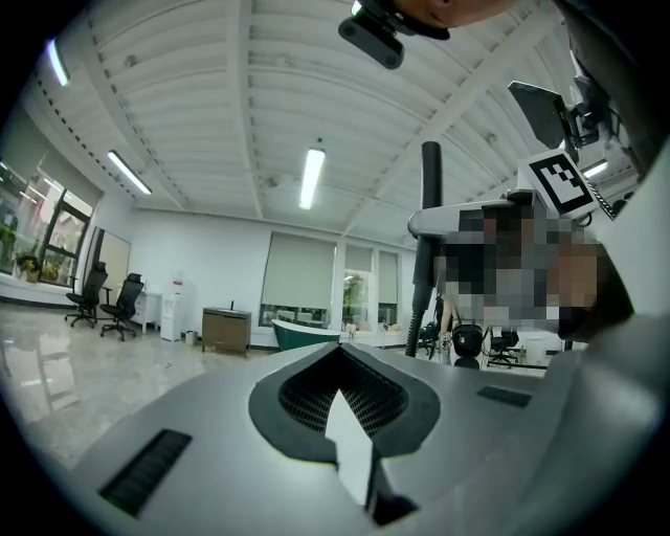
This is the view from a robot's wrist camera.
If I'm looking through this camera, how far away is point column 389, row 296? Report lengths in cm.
394.4 cm

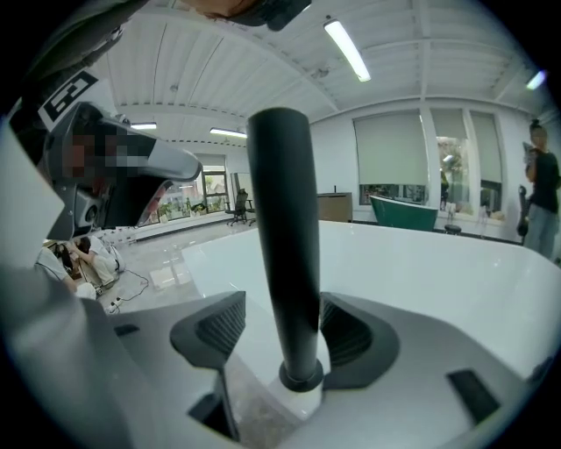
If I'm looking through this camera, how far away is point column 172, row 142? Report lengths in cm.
294.9 cm

